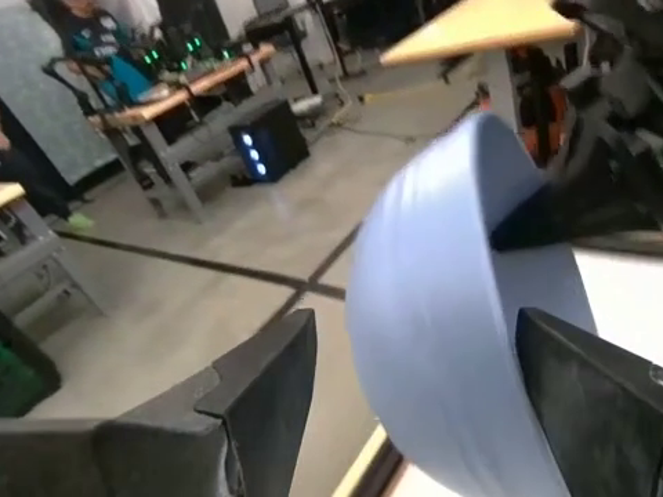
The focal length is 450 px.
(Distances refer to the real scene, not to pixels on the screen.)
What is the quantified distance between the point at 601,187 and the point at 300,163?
139.79 inches

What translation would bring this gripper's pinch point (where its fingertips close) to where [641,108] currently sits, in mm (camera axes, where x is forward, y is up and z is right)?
(99, 90, 133)

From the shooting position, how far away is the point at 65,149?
3.675 meters

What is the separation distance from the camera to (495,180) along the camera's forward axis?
213 millimetres

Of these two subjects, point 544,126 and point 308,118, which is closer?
point 544,126

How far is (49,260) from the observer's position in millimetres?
2418

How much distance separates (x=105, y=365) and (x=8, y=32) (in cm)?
261.2

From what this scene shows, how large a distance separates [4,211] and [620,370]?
2712 millimetres

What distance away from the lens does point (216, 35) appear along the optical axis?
3.008 m

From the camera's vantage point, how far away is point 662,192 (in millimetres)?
208

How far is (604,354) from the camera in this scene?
7.4 cm

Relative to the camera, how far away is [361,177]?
311.1 centimetres

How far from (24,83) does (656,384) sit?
4.219 m

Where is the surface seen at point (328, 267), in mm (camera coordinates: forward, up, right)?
(2303, -96, -12)

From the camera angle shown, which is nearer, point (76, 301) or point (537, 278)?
point (537, 278)

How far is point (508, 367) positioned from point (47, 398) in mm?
2525

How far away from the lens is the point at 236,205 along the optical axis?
3.491 meters

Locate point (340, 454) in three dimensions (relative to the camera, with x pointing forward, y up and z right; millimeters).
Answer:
(1450, -674, 32)

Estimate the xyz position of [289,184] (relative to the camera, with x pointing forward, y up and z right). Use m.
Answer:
(3.487, 0.492, -0.314)

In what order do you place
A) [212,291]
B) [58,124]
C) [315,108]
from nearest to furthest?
[212,291], [58,124], [315,108]

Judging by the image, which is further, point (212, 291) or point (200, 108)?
point (200, 108)

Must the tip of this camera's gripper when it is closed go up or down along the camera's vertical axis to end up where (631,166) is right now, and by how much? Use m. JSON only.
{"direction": "up", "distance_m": 0.061}

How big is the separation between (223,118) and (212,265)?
1092 mm

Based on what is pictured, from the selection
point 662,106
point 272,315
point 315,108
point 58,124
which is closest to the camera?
point 662,106

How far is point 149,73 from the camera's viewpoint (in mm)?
2786

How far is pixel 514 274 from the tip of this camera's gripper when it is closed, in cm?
13.3

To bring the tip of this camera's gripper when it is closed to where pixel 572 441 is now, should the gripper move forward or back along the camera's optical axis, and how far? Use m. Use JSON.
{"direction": "back", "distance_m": 0.031}
